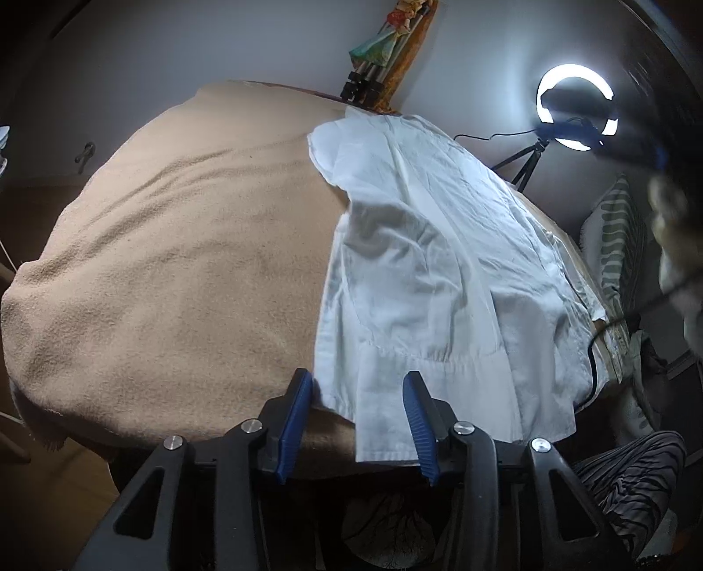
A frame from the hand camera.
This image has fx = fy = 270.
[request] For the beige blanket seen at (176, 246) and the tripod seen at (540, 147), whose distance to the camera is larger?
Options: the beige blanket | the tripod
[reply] the tripod
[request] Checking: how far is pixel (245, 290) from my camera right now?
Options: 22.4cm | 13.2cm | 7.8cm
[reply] 13.2cm
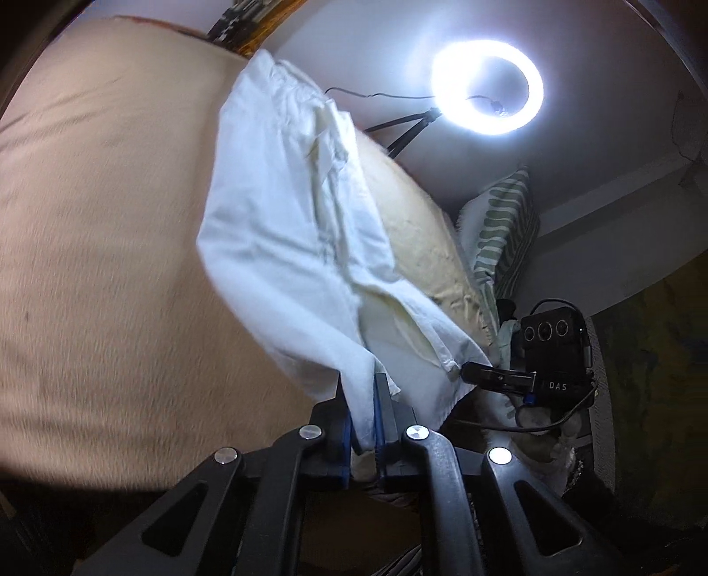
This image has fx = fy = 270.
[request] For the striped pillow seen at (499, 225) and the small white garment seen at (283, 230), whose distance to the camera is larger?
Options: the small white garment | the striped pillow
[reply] the striped pillow
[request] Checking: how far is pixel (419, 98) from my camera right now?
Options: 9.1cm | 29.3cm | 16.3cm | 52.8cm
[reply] 52.8cm
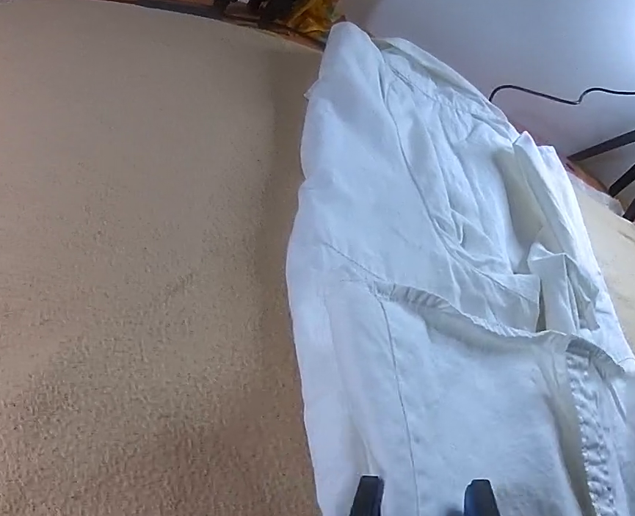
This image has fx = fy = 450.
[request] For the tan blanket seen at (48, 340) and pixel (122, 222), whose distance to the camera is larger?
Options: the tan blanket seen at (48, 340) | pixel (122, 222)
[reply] pixel (122, 222)
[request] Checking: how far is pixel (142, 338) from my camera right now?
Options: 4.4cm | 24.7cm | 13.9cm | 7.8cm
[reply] 13.9cm
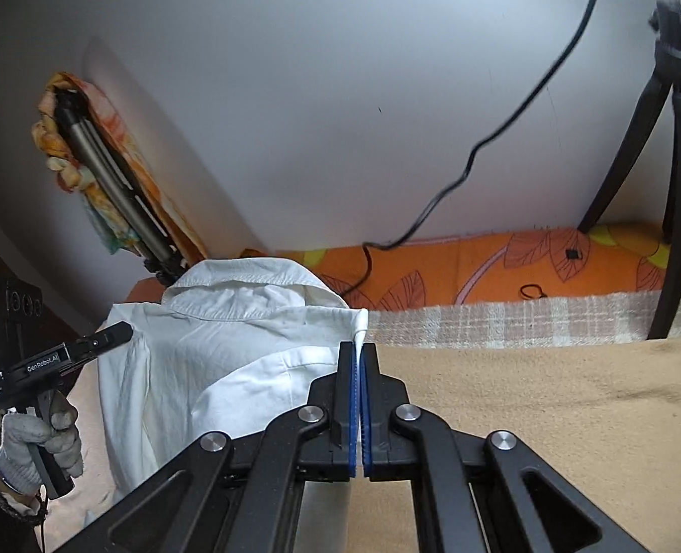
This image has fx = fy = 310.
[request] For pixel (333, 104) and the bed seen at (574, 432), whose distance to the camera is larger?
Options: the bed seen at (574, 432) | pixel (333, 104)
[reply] pixel (333, 104)
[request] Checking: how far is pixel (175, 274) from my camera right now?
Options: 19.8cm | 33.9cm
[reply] 33.9cm
